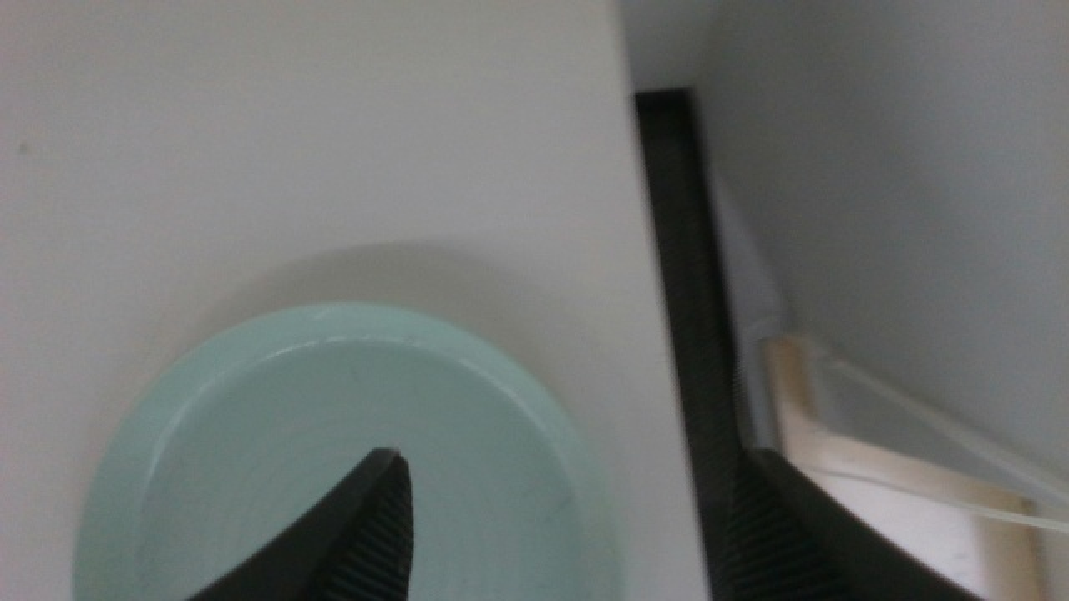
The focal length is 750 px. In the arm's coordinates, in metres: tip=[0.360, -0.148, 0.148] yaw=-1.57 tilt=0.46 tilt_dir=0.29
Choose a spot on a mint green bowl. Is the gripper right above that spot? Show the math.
Mint green bowl: pixel (324, 383)
Where the gripper would land: (613, 422)
Gap right in the image ≈ -0.105 m
Gap up in the image ≈ 0.014 m
Image right, in the arm's axes = (cos(yaw), sin(yaw)) = (cos(-1.57), sin(-1.57)) = (0.001, -1.000)
Image up, in the arm's axes = (-sin(yaw), cos(yaw)) = (1.000, 0.001)
Move = gap right · image right + gap up · image up = -0.105 · (0.001, -1.000) + 0.014 · (1.000, 0.001) = (0.014, 0.105) m
New position = tip + move = (0.360, -0.148) + (0.014, 0.105) = (0.374, -0.043) m
Length of the move = √(0.014² + 0.105²) = 0.106 m
Lined up (within 0.02 m)? 0.106 ≥ 0.02, so no
